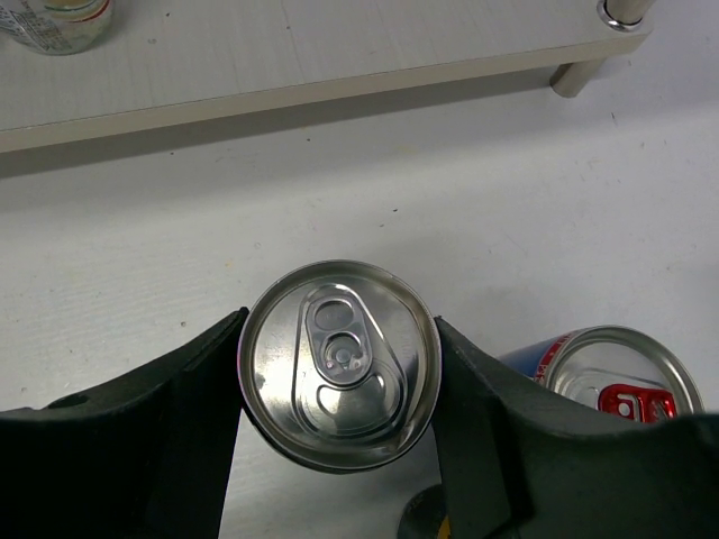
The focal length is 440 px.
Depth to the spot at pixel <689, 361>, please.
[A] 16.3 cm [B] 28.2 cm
[B] 28.2 cm

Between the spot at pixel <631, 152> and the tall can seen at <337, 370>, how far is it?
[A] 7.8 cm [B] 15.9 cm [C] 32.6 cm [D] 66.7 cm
[C] 32.6 cm

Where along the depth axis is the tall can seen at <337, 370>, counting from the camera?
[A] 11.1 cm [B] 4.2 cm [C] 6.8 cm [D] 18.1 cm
[A] 11.1 cm

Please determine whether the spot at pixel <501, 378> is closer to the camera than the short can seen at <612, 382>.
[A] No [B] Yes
[B] Yes

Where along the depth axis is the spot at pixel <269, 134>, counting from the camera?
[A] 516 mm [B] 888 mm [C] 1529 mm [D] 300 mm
[D] 300 mm

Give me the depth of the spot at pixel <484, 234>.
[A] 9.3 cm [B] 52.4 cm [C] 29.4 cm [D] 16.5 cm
[C] 29.4 cm

